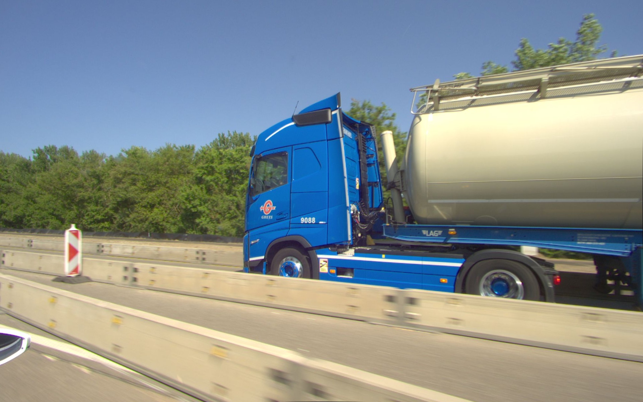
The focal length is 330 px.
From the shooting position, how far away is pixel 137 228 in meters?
29.7

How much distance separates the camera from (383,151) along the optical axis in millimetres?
8189

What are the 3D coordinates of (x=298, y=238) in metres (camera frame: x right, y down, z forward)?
(-0.47, 0.61, 6.57)

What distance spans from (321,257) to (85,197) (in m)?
35.3

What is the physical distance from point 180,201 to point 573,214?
29.0 meters

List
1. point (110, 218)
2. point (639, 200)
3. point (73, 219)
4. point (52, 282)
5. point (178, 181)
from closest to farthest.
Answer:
point (639, 200) < point (52, 282) < point (178, 181) < point (73, 219) < point (110, 218)

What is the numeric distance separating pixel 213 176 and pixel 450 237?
2428 centimetres

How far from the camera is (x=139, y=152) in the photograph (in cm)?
3318

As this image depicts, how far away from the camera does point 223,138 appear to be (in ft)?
228

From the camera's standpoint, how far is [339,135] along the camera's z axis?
20.9 feet

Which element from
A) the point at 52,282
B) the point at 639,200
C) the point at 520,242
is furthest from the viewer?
the point at 52,282

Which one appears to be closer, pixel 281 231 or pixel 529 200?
pixel 529 200

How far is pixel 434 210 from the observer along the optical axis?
21.0 ft

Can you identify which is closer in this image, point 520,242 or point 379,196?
point 520,242

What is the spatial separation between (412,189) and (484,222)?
160 centimetres

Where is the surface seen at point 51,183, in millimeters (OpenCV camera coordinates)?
(-27646, -2344, 33569)

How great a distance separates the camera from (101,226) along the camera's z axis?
3244 cm

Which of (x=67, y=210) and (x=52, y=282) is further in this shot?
(x=67, y=210)

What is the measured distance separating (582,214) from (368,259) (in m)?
3.34

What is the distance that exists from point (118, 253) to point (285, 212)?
10.9 meters

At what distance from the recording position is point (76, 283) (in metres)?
7.35

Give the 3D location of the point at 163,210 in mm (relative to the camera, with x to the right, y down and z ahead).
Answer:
(-14000, 268, 29050)

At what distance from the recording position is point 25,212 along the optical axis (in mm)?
37310
